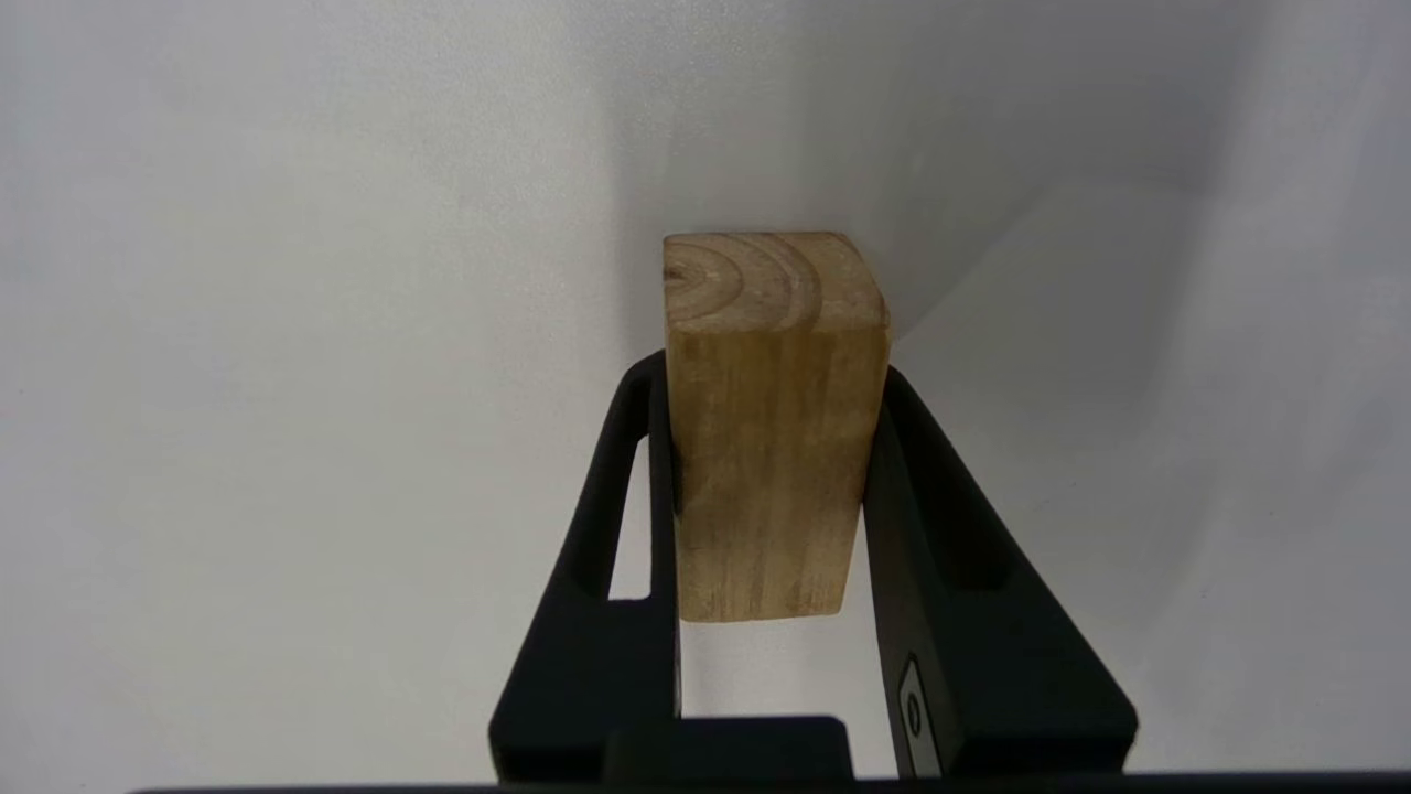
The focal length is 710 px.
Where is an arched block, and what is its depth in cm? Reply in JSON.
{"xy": [773, 442], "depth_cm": 9.1}
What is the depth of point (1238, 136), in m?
0.098
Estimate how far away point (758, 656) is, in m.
0.175
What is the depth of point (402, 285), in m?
0.131
